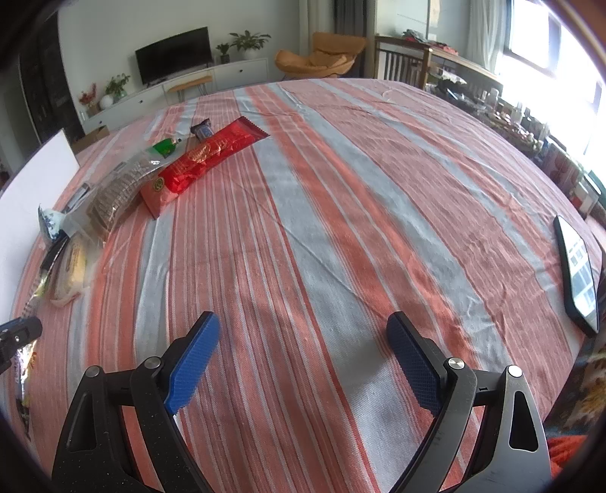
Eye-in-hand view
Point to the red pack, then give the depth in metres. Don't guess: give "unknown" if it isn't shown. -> (204, 159), 0.201 meters
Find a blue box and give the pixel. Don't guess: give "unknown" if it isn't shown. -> unknown
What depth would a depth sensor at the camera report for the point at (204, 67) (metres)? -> Approximately 1.858 meters.
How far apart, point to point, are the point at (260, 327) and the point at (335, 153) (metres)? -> Approximately 0.193 meters.
